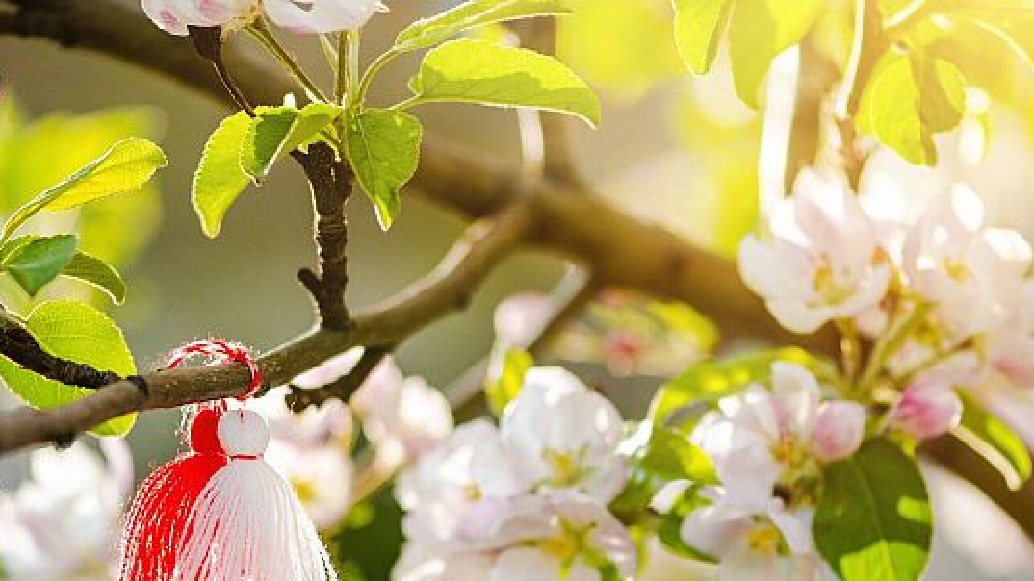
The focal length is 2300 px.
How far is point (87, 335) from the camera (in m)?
0.544
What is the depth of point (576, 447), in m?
0.592
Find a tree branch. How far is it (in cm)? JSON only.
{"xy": [232, 379], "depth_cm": 49.3}
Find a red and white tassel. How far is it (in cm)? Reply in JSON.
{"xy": [226, 549], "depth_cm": 52.9}
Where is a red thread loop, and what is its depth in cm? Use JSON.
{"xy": [220, 354], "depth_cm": 51.7}
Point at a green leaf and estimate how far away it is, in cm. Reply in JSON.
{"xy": [503, 79], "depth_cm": 52.5}
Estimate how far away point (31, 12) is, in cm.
63.4
